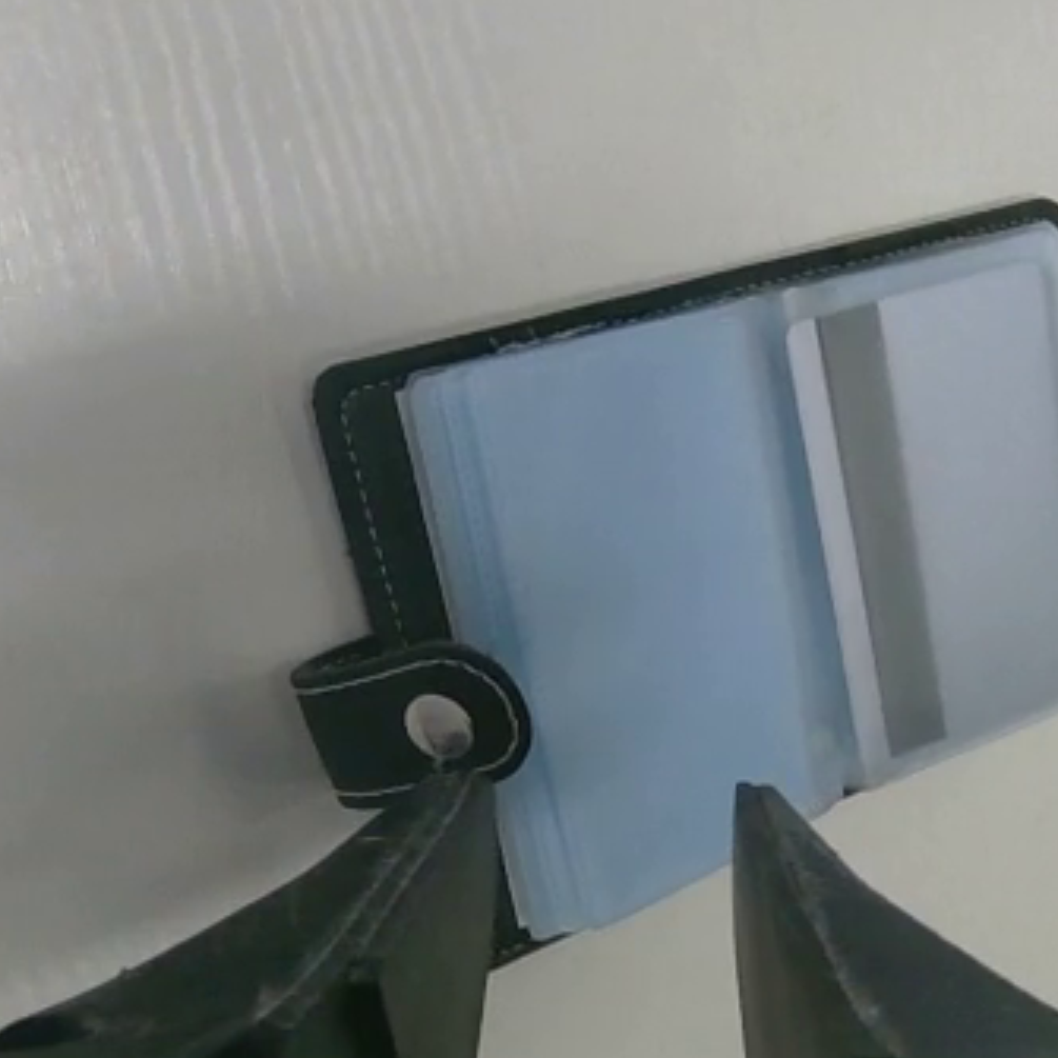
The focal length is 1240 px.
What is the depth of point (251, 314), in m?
0.173
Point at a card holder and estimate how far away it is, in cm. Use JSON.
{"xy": [756, 525], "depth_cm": 21.4}
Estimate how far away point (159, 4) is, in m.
0.159
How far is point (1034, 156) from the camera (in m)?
0.244
